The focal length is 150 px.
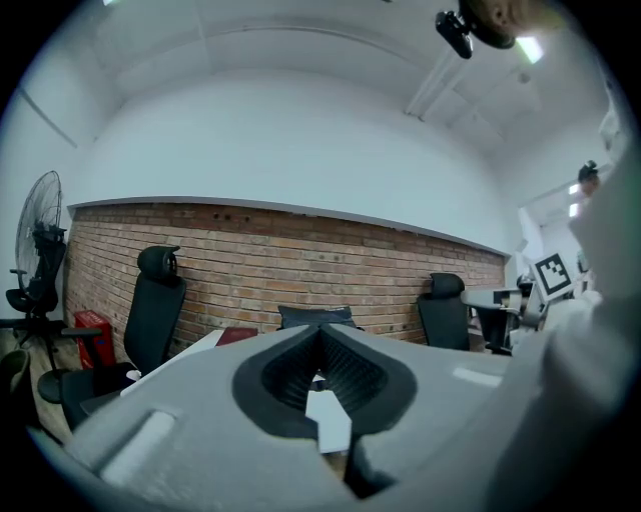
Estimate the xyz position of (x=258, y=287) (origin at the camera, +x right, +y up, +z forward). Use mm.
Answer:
(-317, -175, 744)

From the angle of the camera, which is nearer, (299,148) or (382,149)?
(299,148)

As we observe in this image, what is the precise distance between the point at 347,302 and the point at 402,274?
0.42m

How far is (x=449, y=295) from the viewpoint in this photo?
0.82m

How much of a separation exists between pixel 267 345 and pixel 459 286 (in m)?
1.28

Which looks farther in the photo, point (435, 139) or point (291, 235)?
point (435, 139)

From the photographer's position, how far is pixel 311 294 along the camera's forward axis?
0.79 metres

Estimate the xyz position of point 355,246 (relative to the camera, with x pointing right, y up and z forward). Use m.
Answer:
(0.209, 0.045, 0.883)

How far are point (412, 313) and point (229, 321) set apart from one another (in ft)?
3.66

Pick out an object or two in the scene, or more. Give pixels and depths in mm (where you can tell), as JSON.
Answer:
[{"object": "black bag", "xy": [315, 317], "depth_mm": 548}, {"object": "fan", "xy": [37, 245]}]

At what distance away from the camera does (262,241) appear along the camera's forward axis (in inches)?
30.94

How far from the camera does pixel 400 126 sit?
95.9 centimetres

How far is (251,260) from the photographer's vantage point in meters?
0.76

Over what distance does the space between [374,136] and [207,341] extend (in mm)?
1544

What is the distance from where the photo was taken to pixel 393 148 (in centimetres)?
89.3

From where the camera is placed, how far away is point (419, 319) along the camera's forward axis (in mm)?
896

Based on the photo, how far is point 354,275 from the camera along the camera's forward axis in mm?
854

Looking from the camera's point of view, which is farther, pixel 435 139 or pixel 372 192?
pixel 435 139
